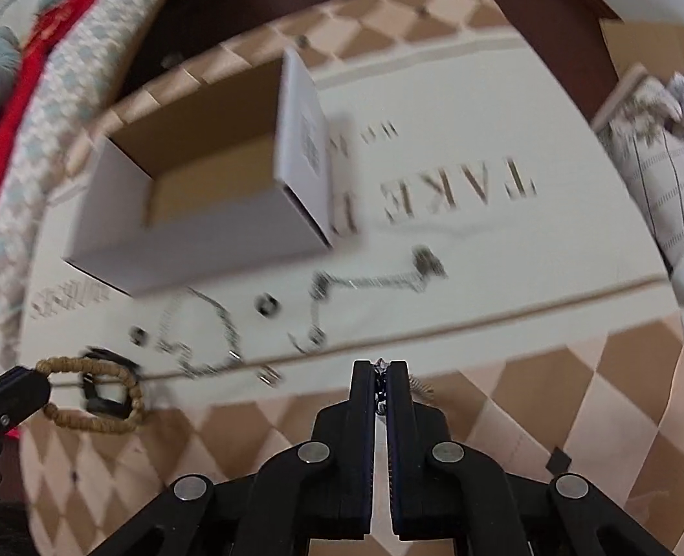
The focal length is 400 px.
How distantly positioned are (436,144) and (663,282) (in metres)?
0.175

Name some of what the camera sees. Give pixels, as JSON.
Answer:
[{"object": "metal chain bracelet", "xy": [381, 381]}]

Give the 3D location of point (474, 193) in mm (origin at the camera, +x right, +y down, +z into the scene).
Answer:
(82, -53, 237)

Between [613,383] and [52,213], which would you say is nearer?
[613,383]

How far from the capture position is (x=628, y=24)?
47.1 centimetres

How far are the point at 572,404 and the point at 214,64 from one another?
0.456m

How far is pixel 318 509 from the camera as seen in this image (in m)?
0.064

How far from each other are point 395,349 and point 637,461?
15.3cm

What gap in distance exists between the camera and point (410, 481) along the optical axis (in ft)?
0.227

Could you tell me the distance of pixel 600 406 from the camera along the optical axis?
171mm

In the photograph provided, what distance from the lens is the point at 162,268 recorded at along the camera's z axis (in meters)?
0.258

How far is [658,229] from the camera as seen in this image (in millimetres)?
438

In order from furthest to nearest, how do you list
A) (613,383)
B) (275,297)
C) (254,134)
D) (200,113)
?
(254,134) → (200,113) → (275,297) → (613,383)

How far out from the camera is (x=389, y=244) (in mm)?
242

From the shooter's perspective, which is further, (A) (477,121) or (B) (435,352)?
(A) (477,121)

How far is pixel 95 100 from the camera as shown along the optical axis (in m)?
0.585

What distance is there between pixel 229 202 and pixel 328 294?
82mm

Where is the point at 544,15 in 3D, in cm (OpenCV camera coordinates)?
(57.6, -77.4, 87.4)
